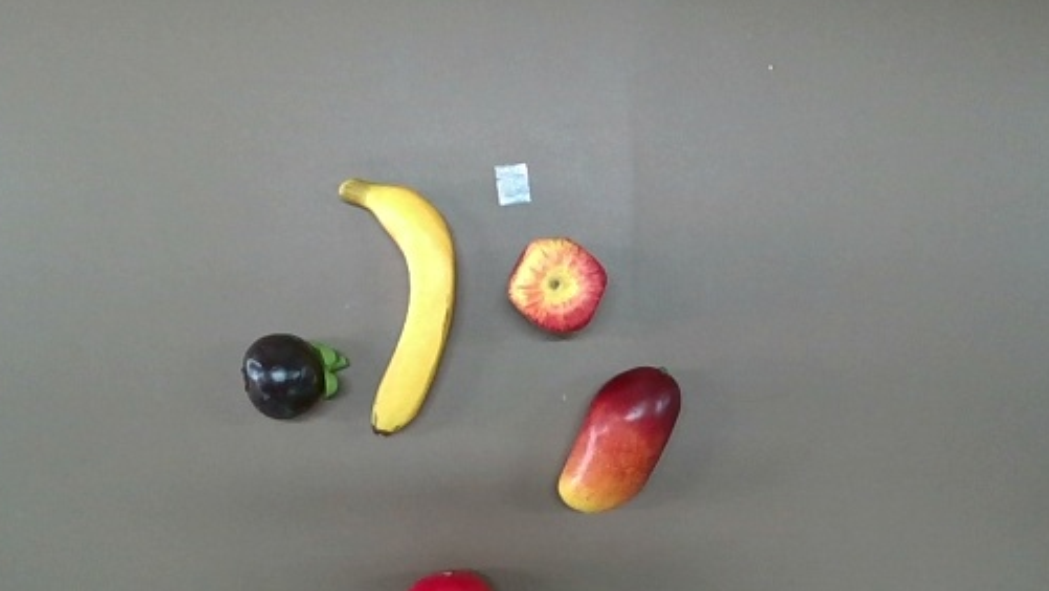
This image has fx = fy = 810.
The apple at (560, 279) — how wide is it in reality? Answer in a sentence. The true width of the apple at (560, 279) is 6.2cm.
